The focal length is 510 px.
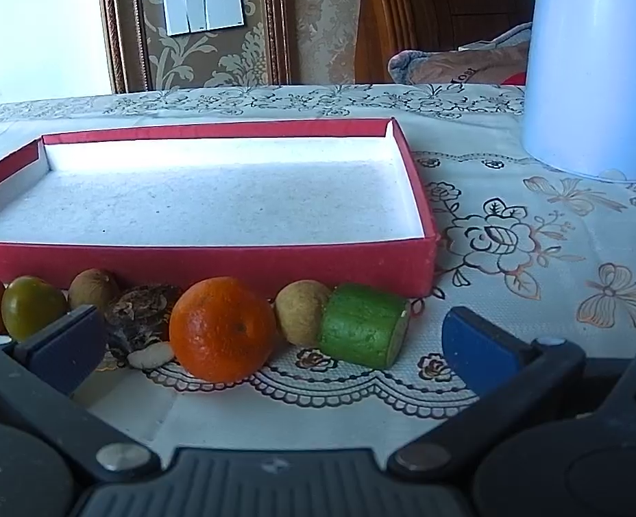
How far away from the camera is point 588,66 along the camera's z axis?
33.6 cm

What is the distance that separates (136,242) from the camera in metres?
0.302

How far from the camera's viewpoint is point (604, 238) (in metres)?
0.284

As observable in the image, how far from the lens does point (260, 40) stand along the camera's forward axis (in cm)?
104.2

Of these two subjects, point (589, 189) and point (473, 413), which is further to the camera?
point (589, 189)

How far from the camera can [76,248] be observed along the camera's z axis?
0.773ft

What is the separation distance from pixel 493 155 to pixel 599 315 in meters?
0.216

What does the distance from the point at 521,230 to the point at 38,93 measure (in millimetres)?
937

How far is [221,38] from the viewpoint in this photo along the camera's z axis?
0.990 meters

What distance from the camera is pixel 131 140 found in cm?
40.1

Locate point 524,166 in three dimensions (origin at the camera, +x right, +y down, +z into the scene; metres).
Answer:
(0.167, -0.069, 0.381)

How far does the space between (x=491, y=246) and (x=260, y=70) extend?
914 millimetres

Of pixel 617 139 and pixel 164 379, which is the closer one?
pixel 164 379

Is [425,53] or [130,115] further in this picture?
[425,53]

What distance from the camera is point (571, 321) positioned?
225mm

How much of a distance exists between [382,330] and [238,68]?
0.971 meters

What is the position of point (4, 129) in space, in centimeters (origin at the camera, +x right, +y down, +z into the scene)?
(-40.6, -15.8, 55.7)

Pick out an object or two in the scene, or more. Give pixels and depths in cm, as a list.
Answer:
- pale blue kettle (607,39): 31.9 cm
- tan fruit (301,313): 20.9 cm
